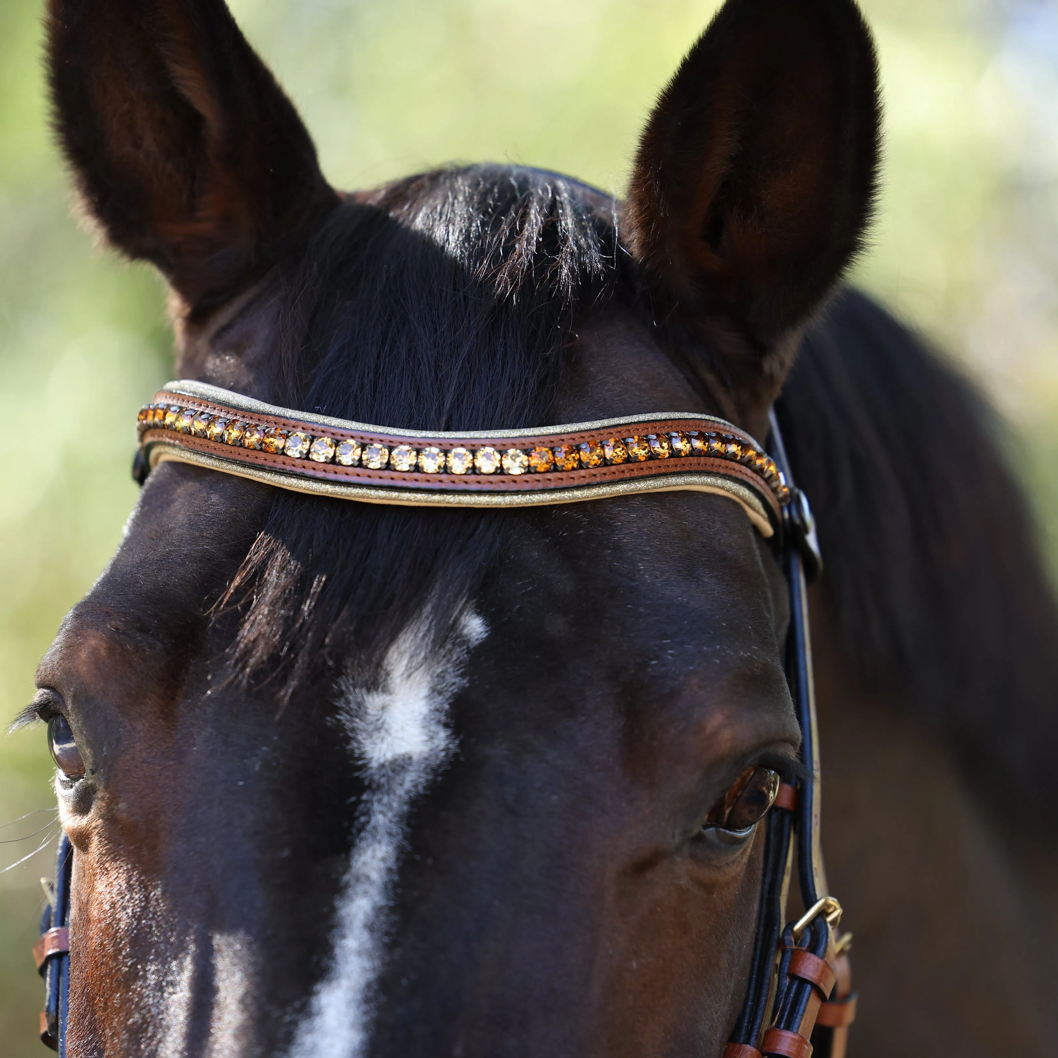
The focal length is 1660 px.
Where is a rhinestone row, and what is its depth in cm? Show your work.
Position in the image: (456, 457)
Edge pixels: (138, 420), (784, 478)
Size in the image = √((784 − 138)² + (478 − 420)²) = 649 px
Real size ≈ 27.0 cm
Depth = focal length × real size / size in the image = 1660 × 27.0 / 649 = 69.1 cm
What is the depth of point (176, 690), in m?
0.657
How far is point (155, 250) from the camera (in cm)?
84.5
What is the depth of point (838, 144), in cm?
74.2
